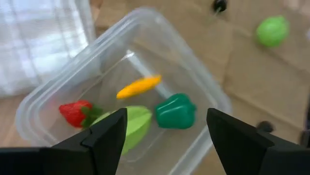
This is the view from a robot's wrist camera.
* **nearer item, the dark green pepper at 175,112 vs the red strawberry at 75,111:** the red strawberry
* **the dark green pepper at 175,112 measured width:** 2 inches
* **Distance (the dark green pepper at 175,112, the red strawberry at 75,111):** 5 inches
